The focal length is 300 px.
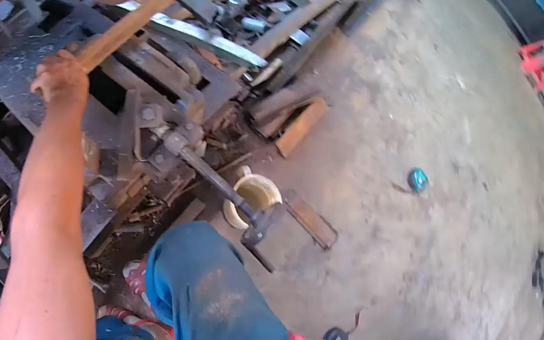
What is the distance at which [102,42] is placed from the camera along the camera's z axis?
466 mm

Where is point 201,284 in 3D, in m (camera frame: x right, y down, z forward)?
(-0.092, 0.151, 0.373)

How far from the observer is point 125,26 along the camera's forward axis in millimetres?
499

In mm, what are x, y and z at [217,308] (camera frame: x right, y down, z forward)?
(-70, 188, 374)

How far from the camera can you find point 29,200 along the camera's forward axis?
0.203 meters

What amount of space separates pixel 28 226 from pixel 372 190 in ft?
3.490

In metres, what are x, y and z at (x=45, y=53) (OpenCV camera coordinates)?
(-0.458, -0.278, 0.477)

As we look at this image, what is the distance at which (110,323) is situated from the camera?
63.2 cm

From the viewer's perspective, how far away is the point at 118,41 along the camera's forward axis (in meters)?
0.511

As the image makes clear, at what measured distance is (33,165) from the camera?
0.770 feet

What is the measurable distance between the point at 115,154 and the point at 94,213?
0.690 ft

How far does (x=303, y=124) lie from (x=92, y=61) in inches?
28.07

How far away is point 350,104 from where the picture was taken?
1137mm

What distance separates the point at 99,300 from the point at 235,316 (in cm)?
58.3

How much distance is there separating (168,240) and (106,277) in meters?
0.507

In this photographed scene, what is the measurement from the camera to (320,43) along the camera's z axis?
116.3 cm

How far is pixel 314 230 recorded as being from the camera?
0.968 meters

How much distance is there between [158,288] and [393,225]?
0.914 metres
